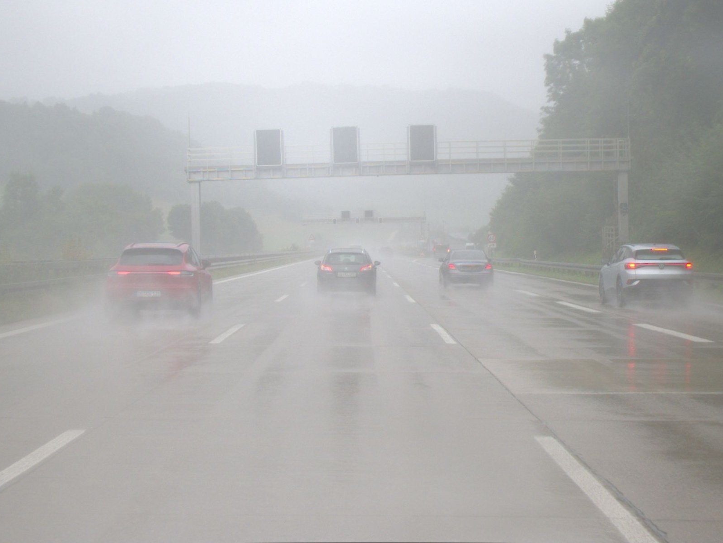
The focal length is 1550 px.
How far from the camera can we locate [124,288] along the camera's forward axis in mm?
27914

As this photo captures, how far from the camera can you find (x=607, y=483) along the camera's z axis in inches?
395

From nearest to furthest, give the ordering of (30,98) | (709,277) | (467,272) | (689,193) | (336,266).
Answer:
(30,98) < (709,277) < (336,266) < (467,272) < (689,193)

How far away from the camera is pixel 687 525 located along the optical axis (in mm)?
8535

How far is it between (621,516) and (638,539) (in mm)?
911

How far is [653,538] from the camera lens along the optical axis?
8.22 m

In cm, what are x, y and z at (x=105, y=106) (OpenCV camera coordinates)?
(-459, -295, 2778)

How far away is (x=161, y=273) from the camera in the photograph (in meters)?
30.2

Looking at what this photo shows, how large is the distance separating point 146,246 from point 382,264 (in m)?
17.6

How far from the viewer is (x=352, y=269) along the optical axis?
44910 mm

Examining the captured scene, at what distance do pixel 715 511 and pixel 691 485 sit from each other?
1.15 metres

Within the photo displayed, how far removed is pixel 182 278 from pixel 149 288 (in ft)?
2.17

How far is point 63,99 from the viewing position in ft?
90.9

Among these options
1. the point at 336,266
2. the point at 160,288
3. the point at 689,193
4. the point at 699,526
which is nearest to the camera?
the point at 699,526

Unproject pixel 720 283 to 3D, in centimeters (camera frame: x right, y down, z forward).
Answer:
(868, 29, 3736)

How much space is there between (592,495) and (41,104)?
19.8 meters

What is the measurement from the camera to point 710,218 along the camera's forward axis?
61424 millimetres

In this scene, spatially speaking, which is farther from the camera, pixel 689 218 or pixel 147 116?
pixel 689 218

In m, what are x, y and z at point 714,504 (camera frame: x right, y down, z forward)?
(2.13, 1.40, 9.36)

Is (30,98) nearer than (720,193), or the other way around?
(30,98)

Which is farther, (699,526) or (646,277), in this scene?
(646,277)

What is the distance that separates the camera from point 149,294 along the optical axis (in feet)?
98.6

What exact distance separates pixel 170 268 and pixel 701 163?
117 feet
